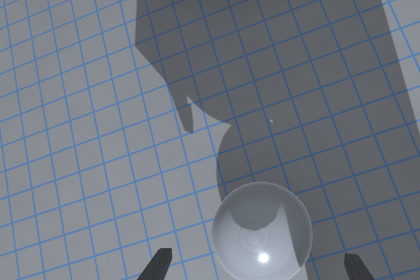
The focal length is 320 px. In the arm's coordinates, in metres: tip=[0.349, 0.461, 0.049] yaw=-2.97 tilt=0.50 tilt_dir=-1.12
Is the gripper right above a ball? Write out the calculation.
Ball: pixel (262, 232)
Going straight down, the gripper lands at: (258, 254)
Error right in the picture ≈ 0.001 m
Error up in the picture ≈ 0.008 m
Picture right, in the arm's axes = (cos(yaw), sin(yaw)) = (cos(-2.97), sin(-2.97)) = (-0.985, -0.171)
Picture up, in the arm's axes = (-sin(yaw), cos(yaw)) = (0.171, -0.985)
Move = error right × picture right + error up × picture up = 0.001 × (-0.985, -0.171) + 0.008 × (0.171, -0.985) = (0.000, -0.008) m
New position = tip + move = (0.349, 0.461) + (0.000, -0.008) = (0.349, 0.453) m
Distance to move = √(0.000² + (-0.008)²) = 0.008 m
Lined up (within 0.02 m)? 0.008 < 0.02, so yes
